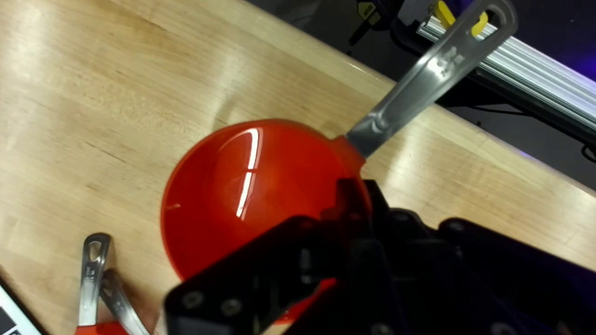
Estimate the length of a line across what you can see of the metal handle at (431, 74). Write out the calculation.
True span: about 1.8 cm
Edges: (417, 61), (448, 90)
Span in the image = sqrt((448 - 417)^2 + (90 - 61)^2) = 42 px
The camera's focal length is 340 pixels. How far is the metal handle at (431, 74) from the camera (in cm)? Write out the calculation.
Depth = focal length * true span / span in the image = 340 * 1.8 / 42 = 14.6 cm
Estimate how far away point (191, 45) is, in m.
0.254
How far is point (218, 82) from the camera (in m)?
0.260
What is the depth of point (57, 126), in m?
0.261
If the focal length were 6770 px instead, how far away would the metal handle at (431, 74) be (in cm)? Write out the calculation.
Depth = focal length * true span / span in the image = 6770 * 1.8 / 42 = 290.1 cm
